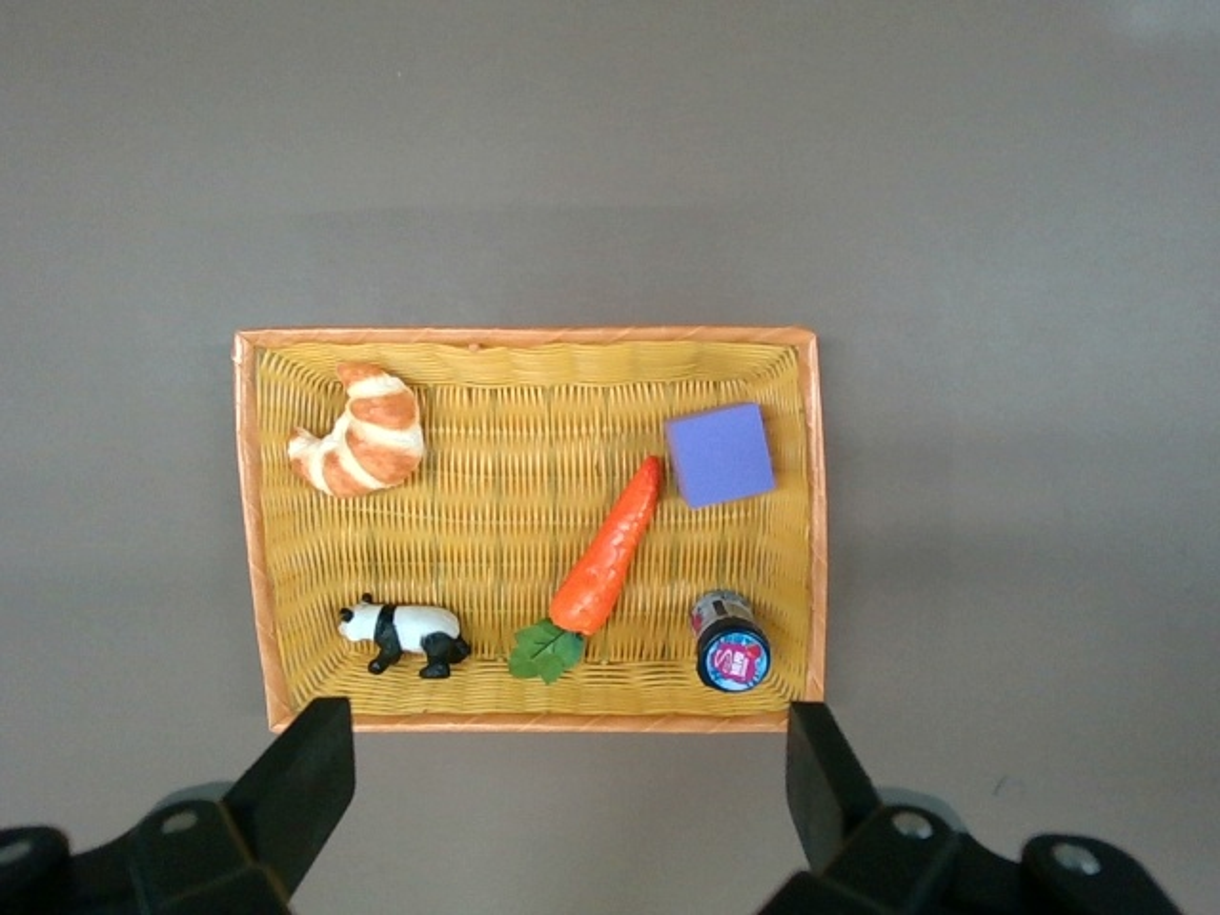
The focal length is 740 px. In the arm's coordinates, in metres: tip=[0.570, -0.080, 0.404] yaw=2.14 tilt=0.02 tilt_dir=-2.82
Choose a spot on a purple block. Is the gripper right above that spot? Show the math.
Purple block: pixel (717, 447)
Spot straight below the gripper: (600, 512)
Error right in the picture ≈ 0.080 m
Error up in the picture ≈ 0.051 m
Picture right, in the arm's axes = (cos(yaw), sin(yaw)) = (cos(2.14), sin(2.14)) = (-0.539, 0.842)
Picture up, in the arm's axes = (-sin(yaw), cos(yaw)) = (-0.842, -0.539)
Move = error right * picture right + error up * picture up = 0.080 * (-0.539, 0.842) + 0.051 * (-0.842, -0.539) = (-0.086, 0.040) m
New position = tip + move = (0.570, -0.080) + (-0.086, 0.040) = (0.484, -0.040) m
Length of the move = sqrt((-0.086)^2 + 0.040^2) = 0.095 m
Lined up (within 0.02 m)? 0.095 >= 0.02, so no
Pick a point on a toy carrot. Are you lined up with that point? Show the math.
Toy carrot: pixel (548, 649)
Spot straight below the gripper: (600, 512)
Error right in the picture ≈ -0.039 m
Error up in the picture ≈ -0.096 m
Picture right, in the arm's axes = (cos(yaw), sin(yaw)) = (cos(2.14), sin(2.14)) = (-0.539, 0.842)
Picture up, in the arm's axes = (-sin(yaw), cos(yaw)) = (-0.842, -0.539)
Move = error right * picture right + error up * picture up = -0.039 * (-0.539, 0.842) + (-0.096) * (-0.842, -0.539) = (0.102, 0.019) m
New position = tip + move = (0.570, -0.080) + (0.102, 0.019) = (0.672, -0.061) m
Length of the move = sqrt(0.102^2 + 0.019^2) = 0.104 m
Lined up (within 0.02 m)? 0.104 >= 0.02, so no
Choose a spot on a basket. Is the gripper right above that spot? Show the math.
Basket: pixel (544, 420)
Spot straight below the gripper: (600, 512)
Error right in the picture ≈ -0.042 m
Error up in the picture ≈ 0.071 m
Picture right, in the arm's axes = (cos(yaw), sin(yaw)) = (cos(2.14), sin(2.14)) = (-0.539, 0.842)
Picture up, in the arm's axes = (-sin(yaw), cos(yaw)) = (-0.842, -0.539)
Move = error right * picture right + error up * picture up = -0.042 * (-0.539, 0.842) + 0.071 * (-0.842, -0.539) = (-0.037, -0.074) m
New position = tip + move = (0.570, -0.080) + (-0.037, -0.074) = (0.533, -0.154) m
Length of the move = sqrt((-0.037)^2 + (-0.074)^2) = 0.083 m
Lined up (within 0.02 m)? 0.083 >= 0.02, so no
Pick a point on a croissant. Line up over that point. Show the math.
Croissant: pixel (370, 452)
Spot straight below the gripper: (600, 512)
Error right in the picture ≈ -0.157 m
Error up in the picture ≈ 0.049 m
Picture right, in the arm's axes = (cos(yaw), sin(yaw)) = (cos(2.14), sin(2.14)) = (-0.539, 0.842)
Picture up, in the arm's axes = (-sin(yaw), cos(yaw)) = (-0.842, -0.539)
Move = error right * picture right + error up * picture up = -0.157 * (-0.539, 0.842) + 0.049 * (-0.842, -0.539) = (0.043, -0.159) m
New position = tip + move = (0.570, -0.080) + (0.043, -0.159) = (0.613, -0.239) m
Length of the move = sqrt(0.043^2 + (-0.159)^2) = 0.165 m
Lined up to begin with (within 0.02 m)? 0.165 >= 0.02, so no
